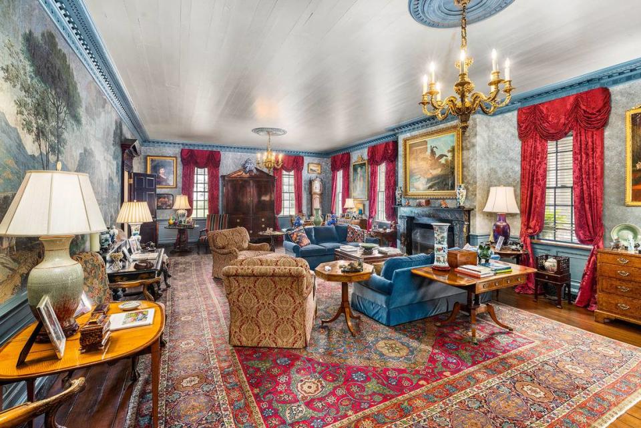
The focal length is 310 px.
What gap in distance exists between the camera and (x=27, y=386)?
1929 mm

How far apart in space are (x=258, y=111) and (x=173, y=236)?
5528mm

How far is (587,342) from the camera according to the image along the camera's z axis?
324 cm

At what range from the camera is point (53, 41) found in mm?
2674

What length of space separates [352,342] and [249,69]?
362 centimetres

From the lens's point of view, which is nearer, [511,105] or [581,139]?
[581,139]

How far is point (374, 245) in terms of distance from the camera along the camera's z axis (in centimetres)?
580

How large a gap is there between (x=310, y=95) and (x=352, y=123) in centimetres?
217

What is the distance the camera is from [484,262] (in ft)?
12.2

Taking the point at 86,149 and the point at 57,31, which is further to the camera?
the point at 86,149

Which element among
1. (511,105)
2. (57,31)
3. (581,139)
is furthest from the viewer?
(511,105)

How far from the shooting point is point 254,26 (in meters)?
3.11

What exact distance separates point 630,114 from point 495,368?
386 cm

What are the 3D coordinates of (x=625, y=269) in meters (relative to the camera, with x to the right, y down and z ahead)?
(3.49, 0.63, 3.57)

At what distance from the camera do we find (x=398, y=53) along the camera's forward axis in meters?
3.69

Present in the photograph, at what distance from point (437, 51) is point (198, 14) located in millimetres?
2581

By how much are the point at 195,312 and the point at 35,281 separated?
269cm

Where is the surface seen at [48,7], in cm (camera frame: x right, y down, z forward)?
(-221, -168, 254)

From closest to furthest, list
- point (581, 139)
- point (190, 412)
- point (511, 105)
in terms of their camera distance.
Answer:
point (190, 412)
point (581, 139)
point (511, 105)

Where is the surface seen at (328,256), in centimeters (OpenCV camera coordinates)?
(18, 90, 660)

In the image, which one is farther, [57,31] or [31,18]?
[57,31]

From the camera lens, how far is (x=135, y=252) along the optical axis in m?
4.50

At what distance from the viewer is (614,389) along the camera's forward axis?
2.46 metres
